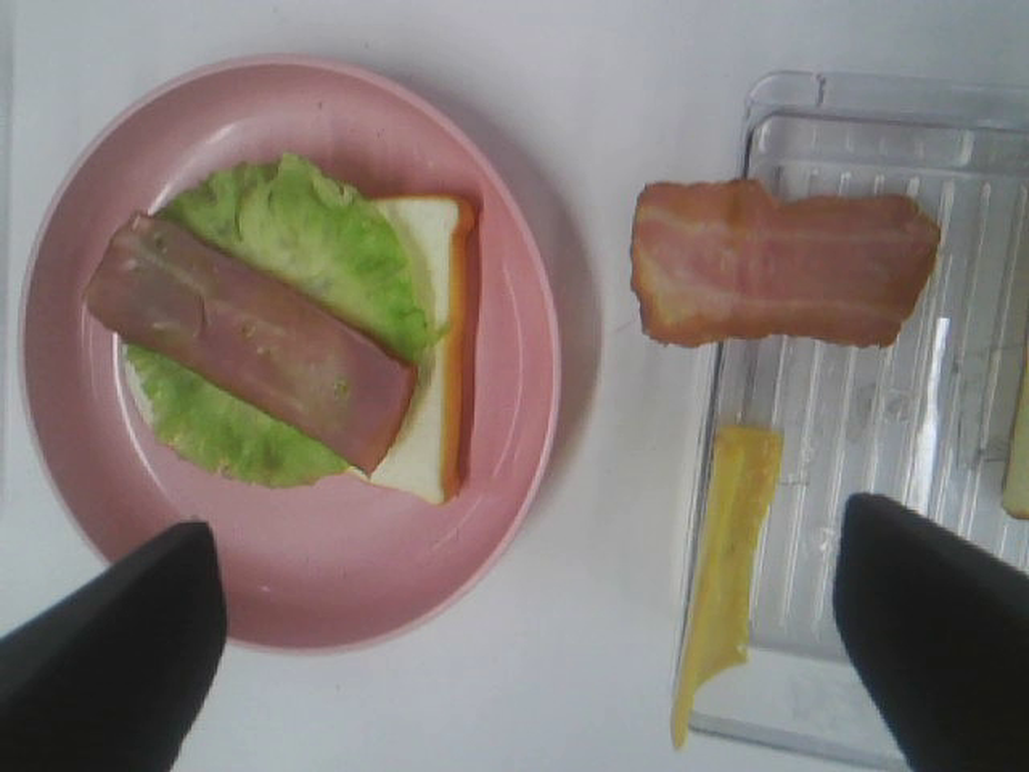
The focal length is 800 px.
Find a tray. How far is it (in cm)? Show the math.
Location: (906, 422)
Edges: (711, 404), (1008, 435)
Span in pixels = sqrt((1008 - 711)**2 + (435 - 404)**2) = 299 px
Real span ~ 10.0 cm
Depth = focal length * real span / span in pixels = 800 * 10.0 / 299 = 26.8 cm
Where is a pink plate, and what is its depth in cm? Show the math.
Location: (341, 562)
Edges: (55, 198), (531, 494)
Span in pixels = sqrt((531 - 55)**2 + (494 - 198)**2) = 561 px
Real span ~ 20.0 cm
Depth = focal length * real span / span in pixels = 800 * 20.0 / 561 = 28.5 cm
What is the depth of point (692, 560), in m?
0.299
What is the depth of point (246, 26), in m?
0.308
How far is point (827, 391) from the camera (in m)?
0.292
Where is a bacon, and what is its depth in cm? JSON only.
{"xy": [733, 261], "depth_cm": 22.7}
